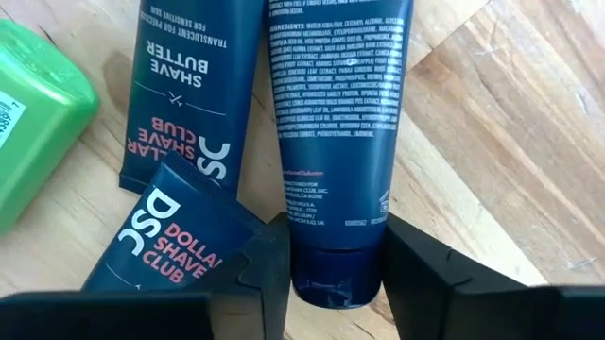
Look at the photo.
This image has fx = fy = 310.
For pixel (543, 310) and pixel (420, 103), which is farther from the camera? Answer: pixel (420, 103)
Is pixel (263, 213) less than 7 cm from the camera? Answer: no
What's the distance to pixel (254, 74) from the camera position? Answer: roughly 10.3 cm
Along the viewing direction, how far away is the green tube at (38, 112)? Answer: roughly 9.1 cm
How far apart, point to point, are pixel (475, 17) and the green tube at (38, 112)? Answer: roughly 13.4 cm
